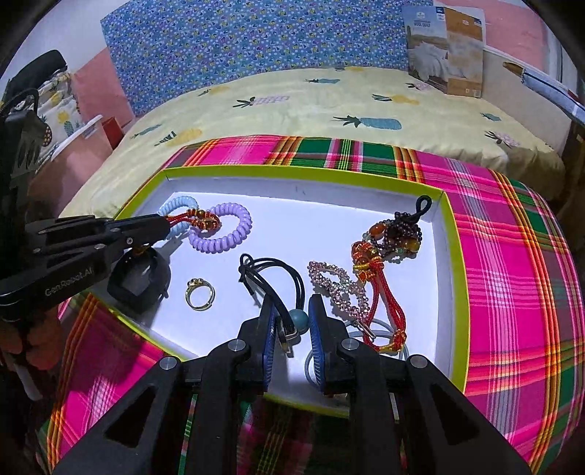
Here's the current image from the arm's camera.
1. the camera and the spot at [317, 203] more than 10 cm apart? True or false?
true
2. What's the depth to the spot at [250, 253]?
16.2 cm
3. What's the depth of the spot at [257, 85] in this frame?
84.2 cm
4. Could you estimate how far the spot at [412, 129] is from the camera?
42.6 cm
5. is the spot at [452, 156] further away than 21 cm from cam
True or false?
true
6. Please compare the spot at [225, 103] and the spot at [431, 378] and say which is nearer to the camera.
the spot at [431, 378]
7. How far do you reckon the spot at [257, 85] is from the spot at [412, 129]?
76.4 cm
8. What is the true 3D distance from the spot at [431, 378] to the spot at [317, 203]?
15.5 cm
